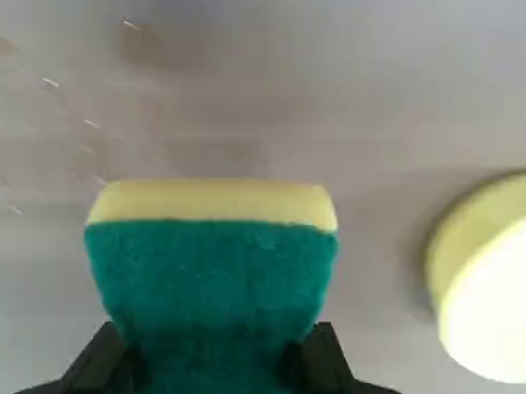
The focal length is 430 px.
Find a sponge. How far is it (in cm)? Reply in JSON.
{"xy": [212, 269], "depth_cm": 10.7}
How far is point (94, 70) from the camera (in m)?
0.178
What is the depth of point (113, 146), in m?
0.197
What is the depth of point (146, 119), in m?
0.191
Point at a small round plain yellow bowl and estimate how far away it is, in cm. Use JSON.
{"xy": [510, 254], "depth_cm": 18.9}
